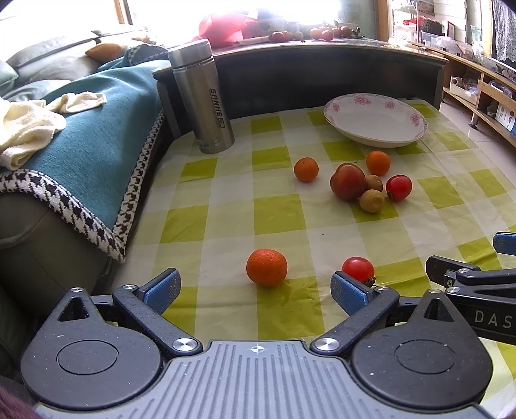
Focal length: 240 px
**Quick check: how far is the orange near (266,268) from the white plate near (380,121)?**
My estimate is 34.8 cm.

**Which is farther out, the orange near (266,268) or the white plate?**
the white plate

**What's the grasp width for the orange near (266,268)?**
It measures about 3.5 cm.

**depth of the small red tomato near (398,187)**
I'd say 24.5 cm.

